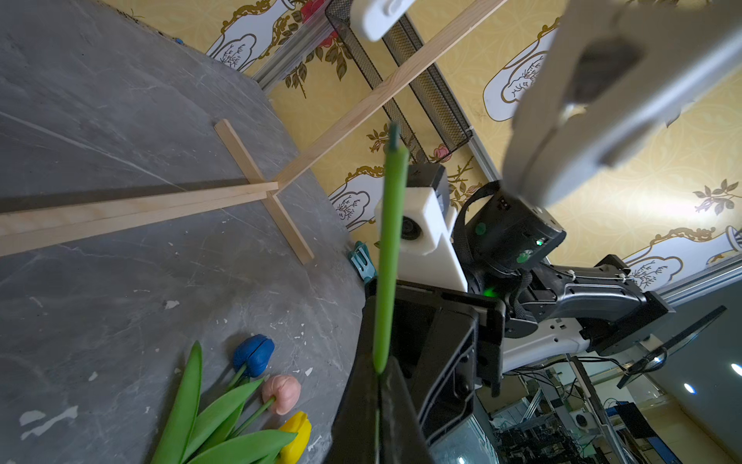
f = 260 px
Right or left: which way to slide the gripper toward the pink tulip at 282,387? Use a full sentence. The side of the gripper that the pink tulip at 282,387 is on is the left.
My fingers need to get to the green flower stem at 266,405. Left or right, up or down, forward or back, by how much each? Use a full sentence. My fingers reach the green flower stem at 266,405 once I move 11.3 centimetres left, 19.6 centimetres down and 10.2 centimetres forward.
Is the blue tulip at 253,352 on the left or right of the gripper as seen in the photo? Use a full sentence. Measured against the claw, the blue tulip at 253,352 lies left.
Would the hand remain short of the blue tulip at 253,352 following a 27 centimetres forward move along its axis? Reply YES or NO. NO
remaining gripper advance to the pink tulip at 282,387? Use a full sentence. Only counting the approach direction, the pink tulip at 282,387 is forward of the fingertip plane by 11.4 centimetres.
